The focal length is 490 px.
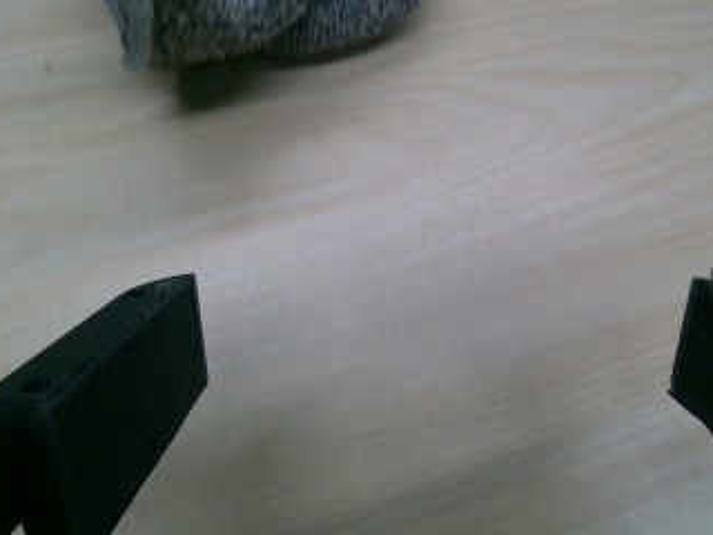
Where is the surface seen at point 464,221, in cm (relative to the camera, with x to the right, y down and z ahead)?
(3.1, -1.3, 13.7)

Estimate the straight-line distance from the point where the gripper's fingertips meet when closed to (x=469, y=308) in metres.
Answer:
0.017

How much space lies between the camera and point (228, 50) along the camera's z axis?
0.137m

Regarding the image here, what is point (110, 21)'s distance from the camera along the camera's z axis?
180mm

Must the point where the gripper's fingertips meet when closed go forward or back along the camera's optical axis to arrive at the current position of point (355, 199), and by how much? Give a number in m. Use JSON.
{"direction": "forward", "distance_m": 0.029}

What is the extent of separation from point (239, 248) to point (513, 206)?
79mm

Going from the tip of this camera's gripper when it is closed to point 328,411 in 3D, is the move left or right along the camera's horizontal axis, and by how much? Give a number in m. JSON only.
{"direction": "left", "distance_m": 0.025}

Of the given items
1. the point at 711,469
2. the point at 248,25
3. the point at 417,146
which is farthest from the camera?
the point at 417,146

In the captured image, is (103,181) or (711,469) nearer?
(711,469)

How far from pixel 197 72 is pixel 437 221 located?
9.7cm

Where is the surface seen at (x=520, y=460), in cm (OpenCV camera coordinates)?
(3.8, 4.4, 10.8)

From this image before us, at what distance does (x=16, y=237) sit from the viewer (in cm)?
13.9

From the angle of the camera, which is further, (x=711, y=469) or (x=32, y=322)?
(x=32, y=322)

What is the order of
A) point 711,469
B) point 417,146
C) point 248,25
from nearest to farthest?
point 711,469, point 248,25, point 417,146

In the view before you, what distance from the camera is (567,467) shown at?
0.107 m

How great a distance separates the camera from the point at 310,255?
0.134 meters

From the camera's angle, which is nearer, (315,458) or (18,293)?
(315,458)

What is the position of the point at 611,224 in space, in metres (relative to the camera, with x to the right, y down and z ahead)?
(0.074, -0.013, 0.135)

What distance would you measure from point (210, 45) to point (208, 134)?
29mm

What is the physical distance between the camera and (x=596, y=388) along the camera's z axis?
114 millimetres

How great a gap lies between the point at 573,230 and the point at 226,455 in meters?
0.109

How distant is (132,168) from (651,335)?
0.504ft

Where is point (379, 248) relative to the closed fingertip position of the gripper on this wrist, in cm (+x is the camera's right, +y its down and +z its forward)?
(-1.2, -1.3, 2.2)

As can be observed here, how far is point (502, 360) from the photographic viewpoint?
0.389ft

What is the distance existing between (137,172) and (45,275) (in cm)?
3.8

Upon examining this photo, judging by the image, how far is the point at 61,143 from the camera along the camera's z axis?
0.505ft

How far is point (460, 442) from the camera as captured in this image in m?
0.110
